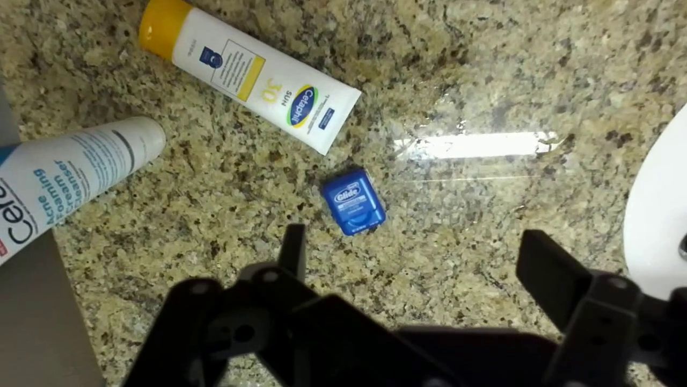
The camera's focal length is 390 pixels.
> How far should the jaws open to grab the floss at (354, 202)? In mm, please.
42 mm.
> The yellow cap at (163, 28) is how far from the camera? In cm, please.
27.9 cm.
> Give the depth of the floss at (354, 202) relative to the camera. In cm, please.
33.3 cm.
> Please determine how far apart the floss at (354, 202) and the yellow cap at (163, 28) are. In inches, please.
7.6 in.
